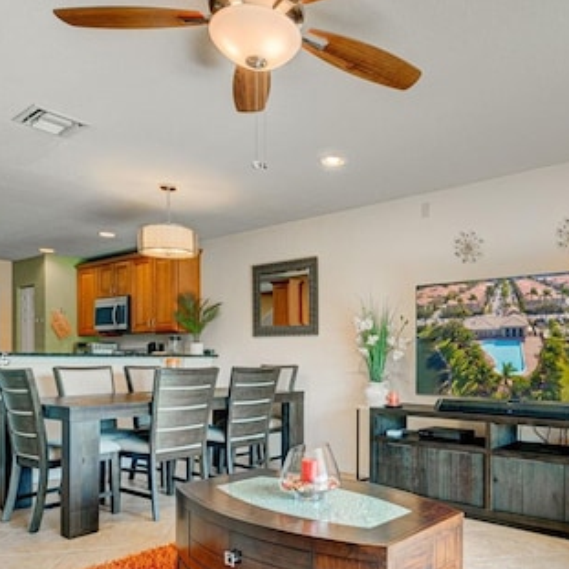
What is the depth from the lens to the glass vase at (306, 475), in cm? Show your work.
Opposite edges: (279, 475), (339, 476)
Real span across the line of sight ≈ 23.9 cm
Span in pixels = √((339 − 279)² + (476 − 475)²) = 60 px
Focal length ≈ 560 px
Depth = focal length × real span / span in pixels = 560 × 23.9 / 60 = 223.1 cm
